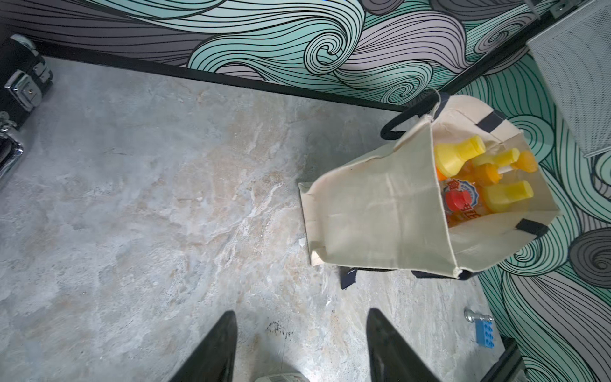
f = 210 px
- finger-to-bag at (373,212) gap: 20 centimetres.
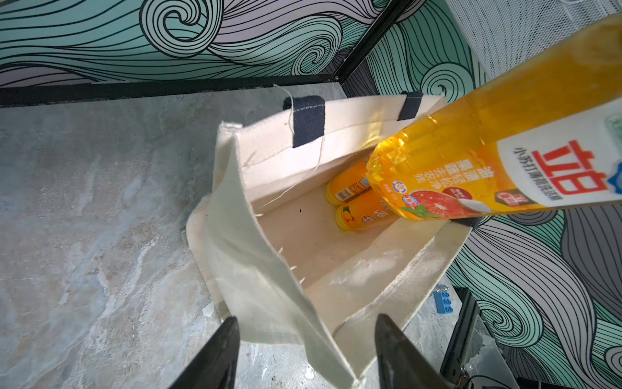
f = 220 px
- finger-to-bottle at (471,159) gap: 17 centimetres.
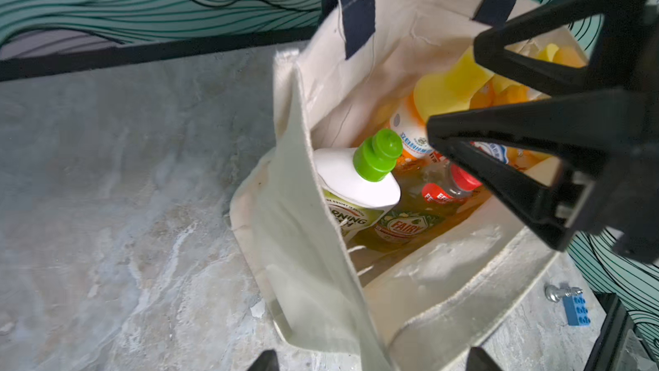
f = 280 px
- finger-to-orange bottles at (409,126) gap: 20 centimetres.
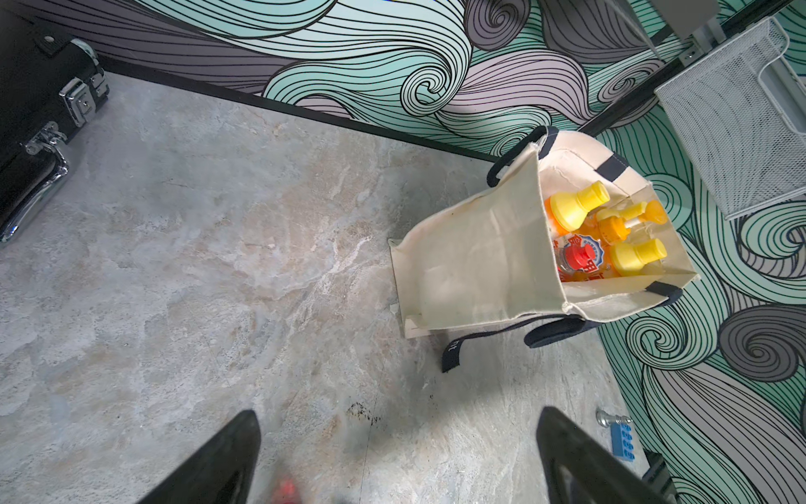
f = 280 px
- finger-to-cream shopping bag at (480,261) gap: 23 centimetres.
